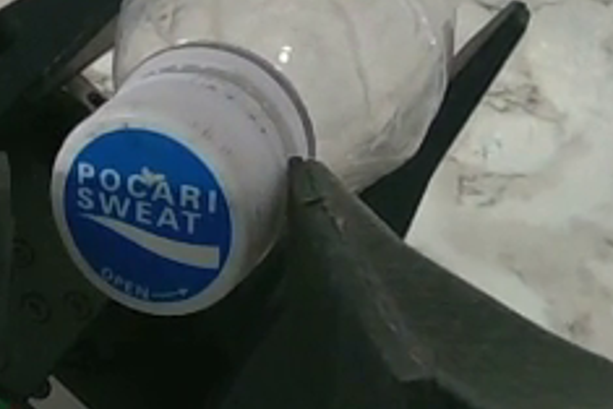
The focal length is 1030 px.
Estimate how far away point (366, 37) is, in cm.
16.9
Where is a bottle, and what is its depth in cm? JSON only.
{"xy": [290, 24], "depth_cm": 16.3}
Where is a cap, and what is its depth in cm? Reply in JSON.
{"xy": [168, 181], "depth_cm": 13.0}
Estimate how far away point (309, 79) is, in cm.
15.7
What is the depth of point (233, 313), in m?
0.22
